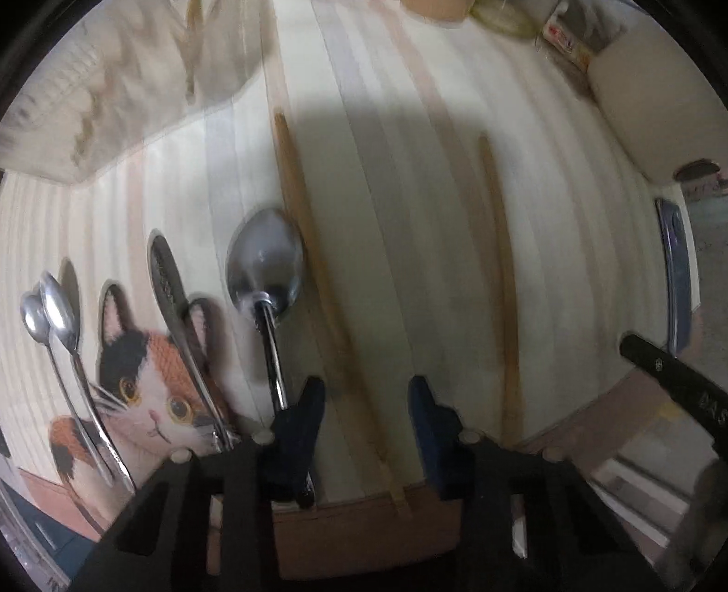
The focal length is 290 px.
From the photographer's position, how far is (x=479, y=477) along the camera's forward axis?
5.8 cm

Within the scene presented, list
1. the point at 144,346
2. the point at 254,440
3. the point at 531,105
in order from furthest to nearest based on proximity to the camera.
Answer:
1. the point at 531,105
2. the point at 144,346
3. the point at 254,440

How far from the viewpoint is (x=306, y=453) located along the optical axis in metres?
0.076

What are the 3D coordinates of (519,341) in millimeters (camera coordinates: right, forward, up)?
(84, 135, -23)

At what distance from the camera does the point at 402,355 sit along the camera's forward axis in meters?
0.129

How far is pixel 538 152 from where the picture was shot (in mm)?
138

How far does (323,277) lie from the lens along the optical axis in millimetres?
126

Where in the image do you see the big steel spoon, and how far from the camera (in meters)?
[267,277], 0.112 meters

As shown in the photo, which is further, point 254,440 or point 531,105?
point 531,105

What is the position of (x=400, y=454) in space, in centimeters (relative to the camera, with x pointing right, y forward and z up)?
(1.9, 12.8, -8.1)

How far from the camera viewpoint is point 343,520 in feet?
0.412

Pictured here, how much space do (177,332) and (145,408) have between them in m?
0.057

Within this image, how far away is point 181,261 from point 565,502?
177mm

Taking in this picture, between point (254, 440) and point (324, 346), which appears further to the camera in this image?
point (324, 346)

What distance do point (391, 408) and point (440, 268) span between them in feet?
0.232

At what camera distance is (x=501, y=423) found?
133 millimetres

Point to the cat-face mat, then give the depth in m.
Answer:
(146, 393), 0.117 m

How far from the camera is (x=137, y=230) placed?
118 millimetres

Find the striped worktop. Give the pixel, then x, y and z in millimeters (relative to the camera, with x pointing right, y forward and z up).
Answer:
(410, 203), at (22, 130, 45)

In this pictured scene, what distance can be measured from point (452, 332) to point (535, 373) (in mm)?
61
